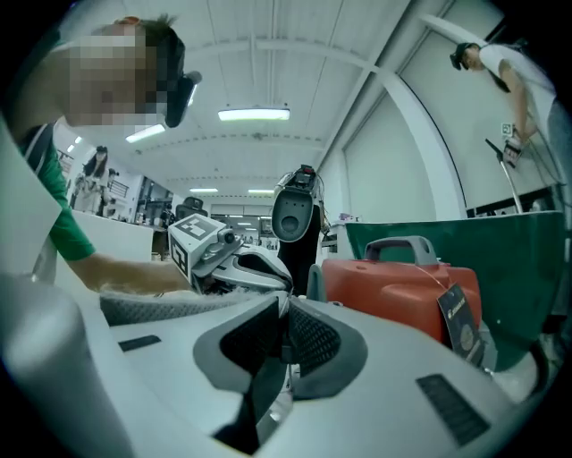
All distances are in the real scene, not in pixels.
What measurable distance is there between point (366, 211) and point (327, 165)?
1.83 m

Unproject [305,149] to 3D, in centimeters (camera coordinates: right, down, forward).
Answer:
(47.1, -209.3, 312.1)

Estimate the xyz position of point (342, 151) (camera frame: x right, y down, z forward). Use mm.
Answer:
(1225, -1746, 2564)

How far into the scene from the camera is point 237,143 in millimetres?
2588

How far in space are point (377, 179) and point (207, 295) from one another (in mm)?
2223

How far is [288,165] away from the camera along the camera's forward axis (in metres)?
3.82

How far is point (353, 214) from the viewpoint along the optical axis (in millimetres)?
2291

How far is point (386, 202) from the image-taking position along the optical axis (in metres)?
1.50

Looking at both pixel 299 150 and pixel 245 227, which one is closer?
pixel 299 150

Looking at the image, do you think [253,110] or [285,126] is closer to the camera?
[253,110]

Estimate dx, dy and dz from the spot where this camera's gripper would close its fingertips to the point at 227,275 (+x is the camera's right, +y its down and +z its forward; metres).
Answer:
(-0.067, 0.003, 0.048)

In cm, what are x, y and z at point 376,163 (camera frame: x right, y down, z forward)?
(132.0, -99.9, 163.1)

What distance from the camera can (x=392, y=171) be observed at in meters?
1.35

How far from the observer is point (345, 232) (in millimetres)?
1526

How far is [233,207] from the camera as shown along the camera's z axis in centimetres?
483.7

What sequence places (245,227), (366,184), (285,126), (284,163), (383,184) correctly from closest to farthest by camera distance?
(383,184)
(366,184)
(285,126)
(284,163)
(245,227)

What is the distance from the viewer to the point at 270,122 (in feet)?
7.46

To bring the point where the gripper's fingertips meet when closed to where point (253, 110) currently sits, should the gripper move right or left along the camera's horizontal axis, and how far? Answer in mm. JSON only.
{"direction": "left", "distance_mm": 524}

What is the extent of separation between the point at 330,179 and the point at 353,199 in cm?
92.9

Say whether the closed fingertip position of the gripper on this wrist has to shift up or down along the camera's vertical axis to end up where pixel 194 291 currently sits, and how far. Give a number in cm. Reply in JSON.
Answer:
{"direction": "down", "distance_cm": 3.6}

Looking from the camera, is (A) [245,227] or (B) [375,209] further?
(A) [245,227]

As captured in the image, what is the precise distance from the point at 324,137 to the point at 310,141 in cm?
34.4

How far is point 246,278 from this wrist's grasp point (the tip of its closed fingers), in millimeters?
64

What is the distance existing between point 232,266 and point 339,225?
5.051 feet

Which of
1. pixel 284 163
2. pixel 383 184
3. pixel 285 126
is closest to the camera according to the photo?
pixel 383 184

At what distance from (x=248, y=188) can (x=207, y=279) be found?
491.1cm

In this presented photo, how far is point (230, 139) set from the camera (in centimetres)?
256.8
